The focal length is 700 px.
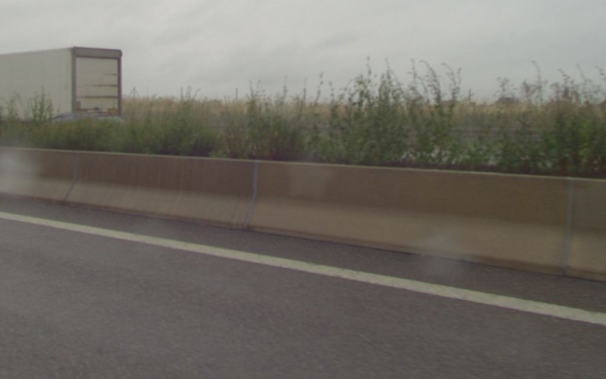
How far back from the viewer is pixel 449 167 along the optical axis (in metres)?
8.18

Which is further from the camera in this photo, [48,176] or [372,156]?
[48,176]

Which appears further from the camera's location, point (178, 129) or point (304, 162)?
point (178, 129)

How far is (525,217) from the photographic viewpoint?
672cm

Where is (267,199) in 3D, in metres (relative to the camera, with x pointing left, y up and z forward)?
(0.44, -0.11, 8.36)

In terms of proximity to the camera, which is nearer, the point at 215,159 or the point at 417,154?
the point at 417,154

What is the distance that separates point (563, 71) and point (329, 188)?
2.80 meters

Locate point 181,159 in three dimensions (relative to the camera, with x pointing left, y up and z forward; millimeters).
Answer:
(1739, 406, 9986)

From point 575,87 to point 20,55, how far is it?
2639cm

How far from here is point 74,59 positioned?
27.3 metres

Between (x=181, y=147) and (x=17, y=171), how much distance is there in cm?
314

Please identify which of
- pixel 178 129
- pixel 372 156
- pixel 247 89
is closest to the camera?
pixel 372 156

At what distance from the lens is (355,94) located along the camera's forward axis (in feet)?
30.2

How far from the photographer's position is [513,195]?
6.81 metres

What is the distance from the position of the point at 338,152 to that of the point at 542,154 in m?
2.34

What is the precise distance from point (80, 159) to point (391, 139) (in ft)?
15.5

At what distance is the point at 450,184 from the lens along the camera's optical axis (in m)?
7.14

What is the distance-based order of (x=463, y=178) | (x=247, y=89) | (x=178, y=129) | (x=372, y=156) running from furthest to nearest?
(x=178, y=129)
(x=247, y=89)
(x=372, y=156)
(x=463, y=178)

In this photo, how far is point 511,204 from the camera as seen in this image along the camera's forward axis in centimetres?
679

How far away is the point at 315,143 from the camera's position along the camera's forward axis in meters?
9.81

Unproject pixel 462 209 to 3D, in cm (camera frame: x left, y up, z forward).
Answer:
(-151, -17, 707)

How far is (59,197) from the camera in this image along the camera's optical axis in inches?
409

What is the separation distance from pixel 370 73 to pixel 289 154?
1.59 meters
